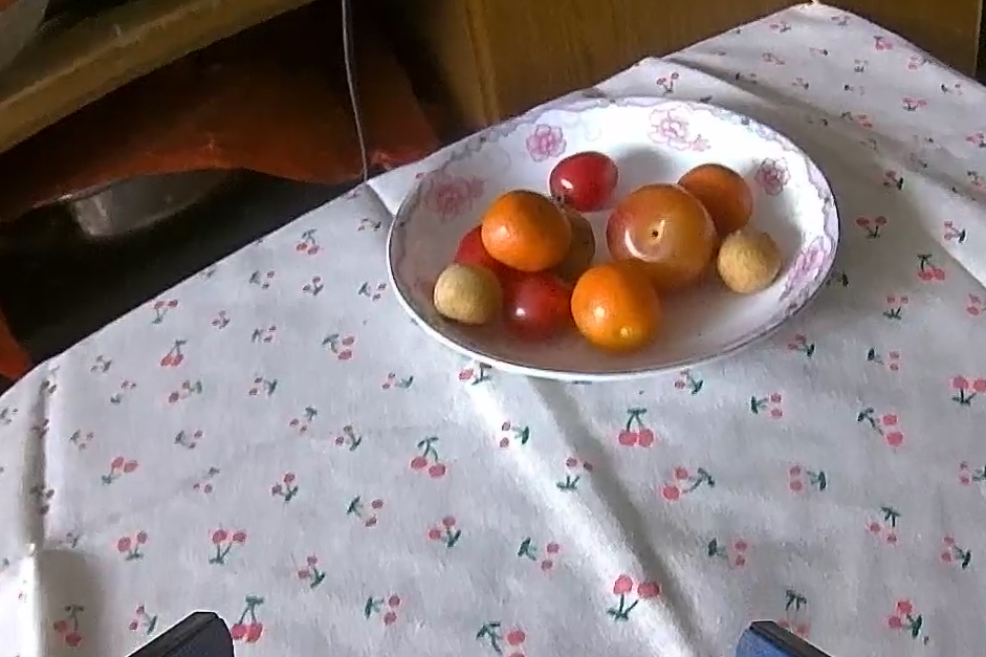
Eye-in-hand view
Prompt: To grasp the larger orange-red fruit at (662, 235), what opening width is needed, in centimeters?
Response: 4.0

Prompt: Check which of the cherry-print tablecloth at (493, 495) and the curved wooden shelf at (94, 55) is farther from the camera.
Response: curved wooden shelf

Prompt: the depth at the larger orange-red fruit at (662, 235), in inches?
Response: 10.6

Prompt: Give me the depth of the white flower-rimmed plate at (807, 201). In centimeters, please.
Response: 28.3

